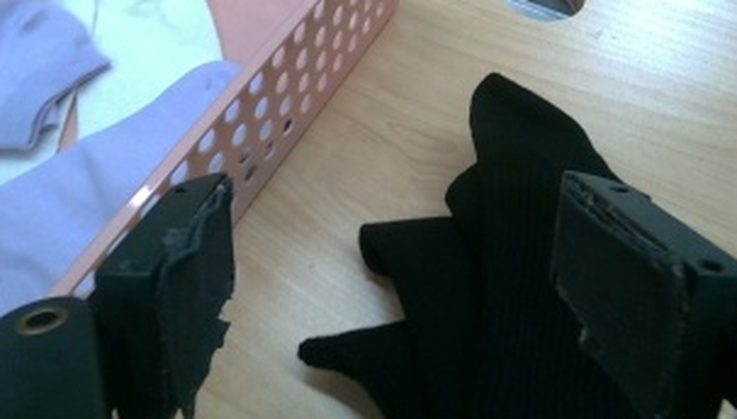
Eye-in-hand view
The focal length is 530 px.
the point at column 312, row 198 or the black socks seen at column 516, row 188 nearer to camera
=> In the comparison between the point at column 312, row 198 and the black socks seen at column 516, row 188, the closer to the camera is the black socks seen at column 516, row 188.
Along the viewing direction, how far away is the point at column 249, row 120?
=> The camera sees the point at column 249, row 120 at a depth of 20.4 cm.
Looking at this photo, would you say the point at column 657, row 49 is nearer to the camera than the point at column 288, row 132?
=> No
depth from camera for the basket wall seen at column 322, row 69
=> From the lens, the basket wall seen at column 322, row 69 is about 24.5 cm away.
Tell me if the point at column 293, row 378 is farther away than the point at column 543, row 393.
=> Yes
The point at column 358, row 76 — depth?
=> The depth of the point at column 358, row 76 is 28.5 cm.
